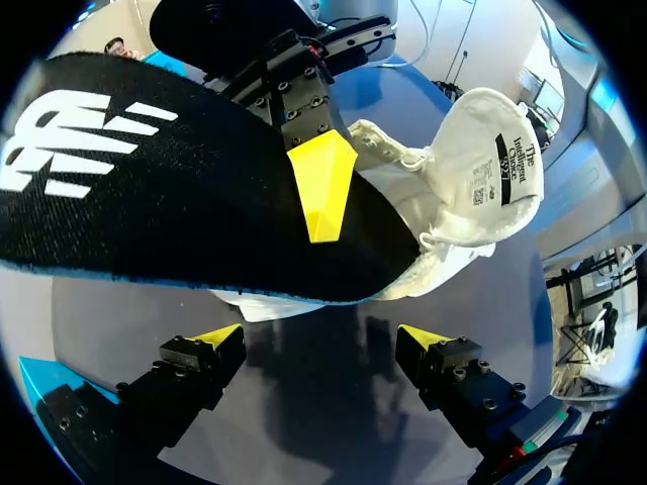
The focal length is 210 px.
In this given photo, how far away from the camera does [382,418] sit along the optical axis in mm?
147

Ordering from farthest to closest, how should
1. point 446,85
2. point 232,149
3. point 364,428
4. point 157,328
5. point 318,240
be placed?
point 446,85 > point 157,328 > point 364,428 > point 318,240 > point 232,149

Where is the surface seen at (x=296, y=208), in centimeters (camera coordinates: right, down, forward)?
(-0.8, -1.2, 6.8)

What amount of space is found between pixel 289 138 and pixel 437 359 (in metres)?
0.095

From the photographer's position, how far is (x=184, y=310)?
17.8 centimetres

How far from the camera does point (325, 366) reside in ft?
0.547

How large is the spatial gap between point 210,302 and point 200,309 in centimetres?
1.4

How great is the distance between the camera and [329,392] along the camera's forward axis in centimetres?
15.8

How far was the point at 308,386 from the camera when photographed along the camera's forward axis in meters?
0.160

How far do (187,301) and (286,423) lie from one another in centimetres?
15.4

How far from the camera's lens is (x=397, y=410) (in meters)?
0.150

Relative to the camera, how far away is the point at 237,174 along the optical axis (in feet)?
0.166

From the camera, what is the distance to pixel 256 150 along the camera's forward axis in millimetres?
58

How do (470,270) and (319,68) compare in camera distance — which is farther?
(470,270)

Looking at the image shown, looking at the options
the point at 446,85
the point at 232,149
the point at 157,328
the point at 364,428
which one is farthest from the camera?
the point at 446,85

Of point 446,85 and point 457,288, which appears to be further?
point 446,85

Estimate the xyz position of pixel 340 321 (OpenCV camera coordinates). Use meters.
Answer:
(0.016, 0.066, 0.181)

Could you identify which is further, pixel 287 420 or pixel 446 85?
pixel 446 85

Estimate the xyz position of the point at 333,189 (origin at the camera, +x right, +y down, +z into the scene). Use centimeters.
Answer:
(0.4, -1.9, 6.9)

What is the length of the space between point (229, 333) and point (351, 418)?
0.492ft

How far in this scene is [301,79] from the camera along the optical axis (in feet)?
0.239

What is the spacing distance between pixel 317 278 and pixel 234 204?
0.125 ft

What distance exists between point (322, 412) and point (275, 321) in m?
0.097
